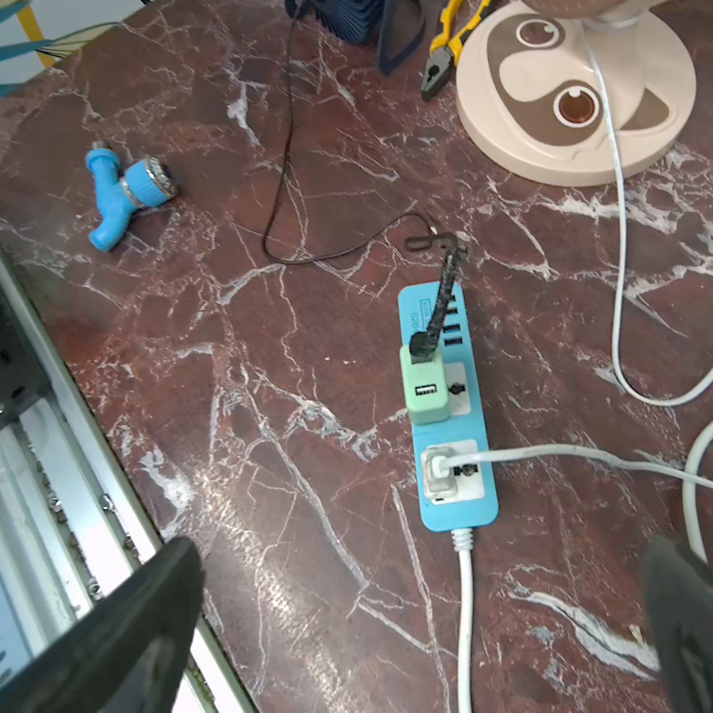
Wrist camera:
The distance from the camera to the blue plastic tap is four hundred eleven millimetres.
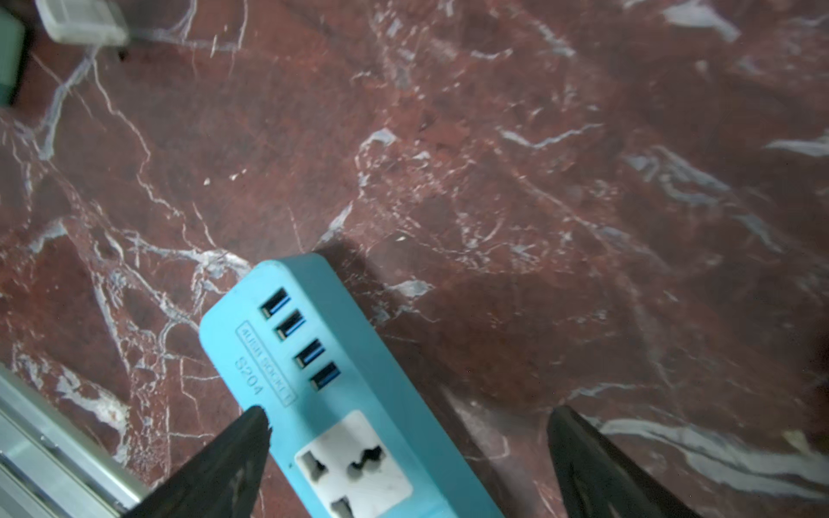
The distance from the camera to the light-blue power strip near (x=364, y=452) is one hundred eleven millimetres.
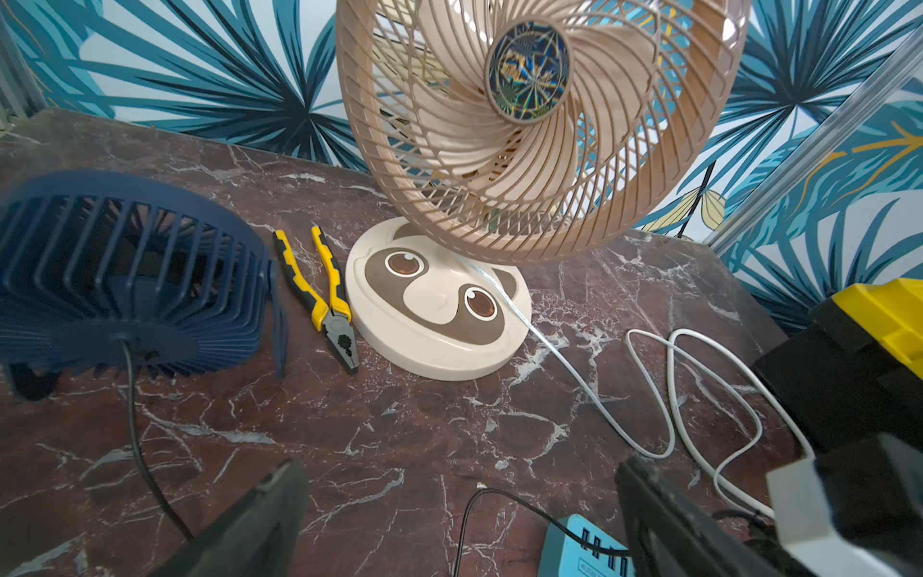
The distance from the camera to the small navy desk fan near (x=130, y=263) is one hundred sixty millimetres.
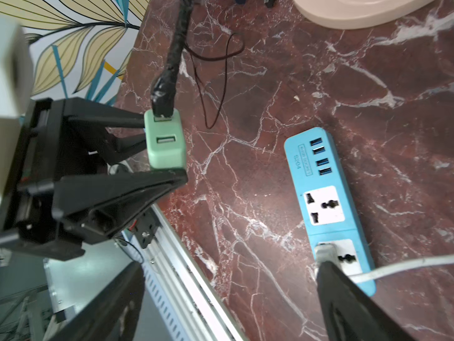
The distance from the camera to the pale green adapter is one hundred forty-six millimetres.
